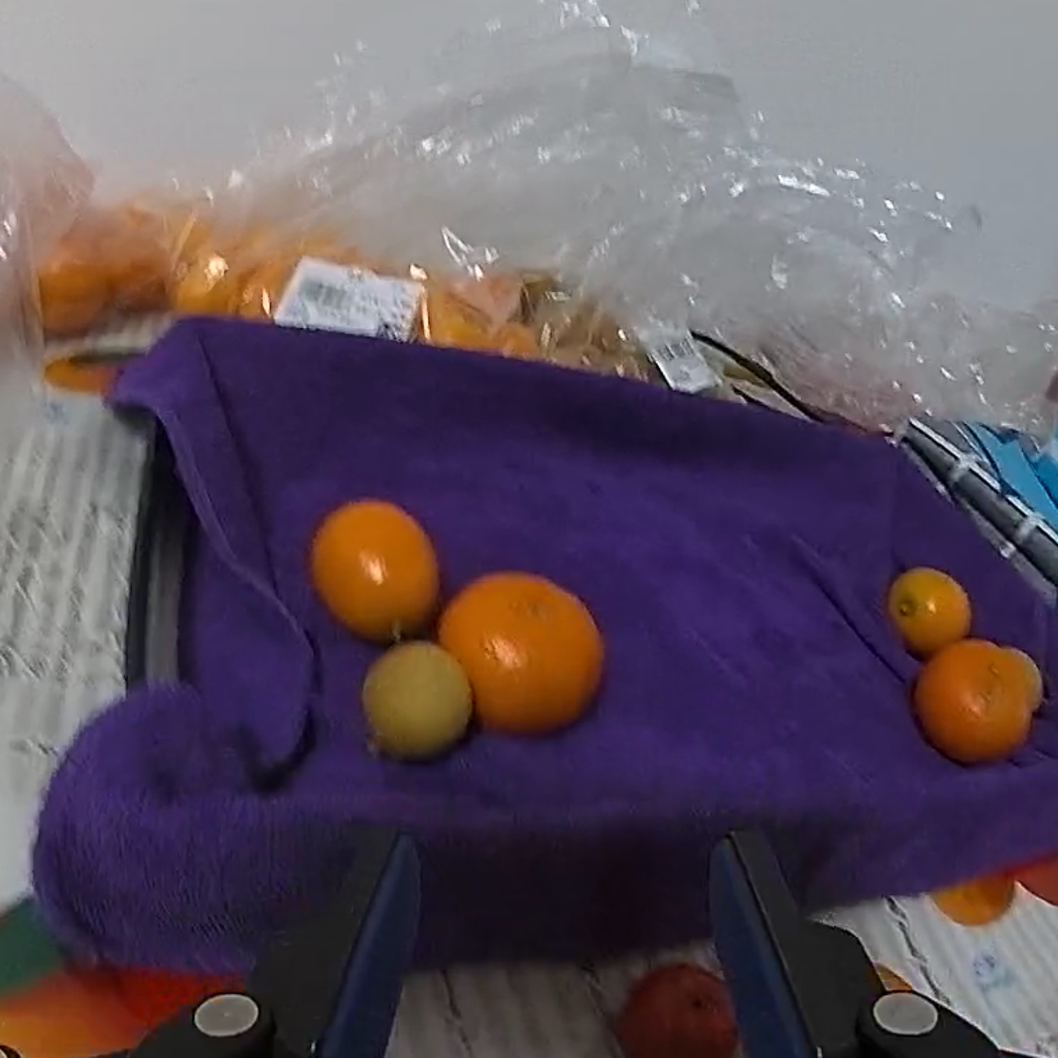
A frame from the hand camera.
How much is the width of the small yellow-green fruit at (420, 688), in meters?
0.023 meters
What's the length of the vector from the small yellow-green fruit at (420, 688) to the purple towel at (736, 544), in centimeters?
18.0 centimeters
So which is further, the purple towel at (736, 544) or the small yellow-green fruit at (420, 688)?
the purple towel
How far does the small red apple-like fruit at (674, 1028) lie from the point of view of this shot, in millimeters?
147 millimeters
